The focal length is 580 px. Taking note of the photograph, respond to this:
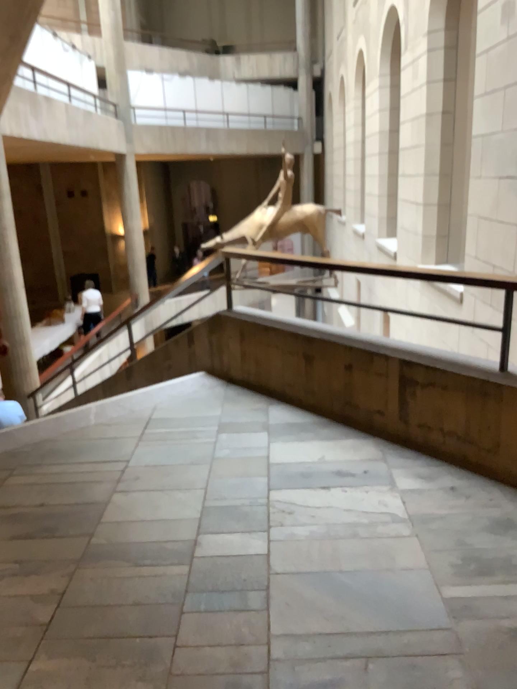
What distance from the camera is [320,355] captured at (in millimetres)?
3492

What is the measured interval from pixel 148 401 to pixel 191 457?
1.02 metres

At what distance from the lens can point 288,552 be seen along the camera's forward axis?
2311 mm

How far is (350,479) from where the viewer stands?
281 cm

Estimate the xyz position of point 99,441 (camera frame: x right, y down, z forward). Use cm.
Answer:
(-93, 62, 343)

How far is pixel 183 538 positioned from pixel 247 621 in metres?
0.57

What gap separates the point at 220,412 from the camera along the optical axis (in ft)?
12.4

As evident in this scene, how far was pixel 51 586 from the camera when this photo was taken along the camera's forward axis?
2193 mm

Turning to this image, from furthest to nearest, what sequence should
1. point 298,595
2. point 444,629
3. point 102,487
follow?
point 102,487
point 298,595
point 444,629

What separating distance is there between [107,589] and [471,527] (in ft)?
4.77

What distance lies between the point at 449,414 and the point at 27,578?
2019 millimetres

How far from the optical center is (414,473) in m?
2.82

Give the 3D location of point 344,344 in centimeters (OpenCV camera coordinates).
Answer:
(50, 4, 333)

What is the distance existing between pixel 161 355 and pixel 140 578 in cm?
281

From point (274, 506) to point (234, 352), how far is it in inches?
66.8

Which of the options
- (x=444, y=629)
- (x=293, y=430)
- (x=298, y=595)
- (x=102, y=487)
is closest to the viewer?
(x=444, y=629)

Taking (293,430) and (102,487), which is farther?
(293,430)

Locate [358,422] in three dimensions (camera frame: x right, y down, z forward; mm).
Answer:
(581, 494, 3344)

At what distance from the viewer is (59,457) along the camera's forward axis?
3.25 metres

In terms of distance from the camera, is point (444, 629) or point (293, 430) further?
point (293, 430)

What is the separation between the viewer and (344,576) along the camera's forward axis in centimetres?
215

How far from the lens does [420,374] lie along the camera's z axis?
9.71 ft

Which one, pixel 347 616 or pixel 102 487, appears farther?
pixel 102 487
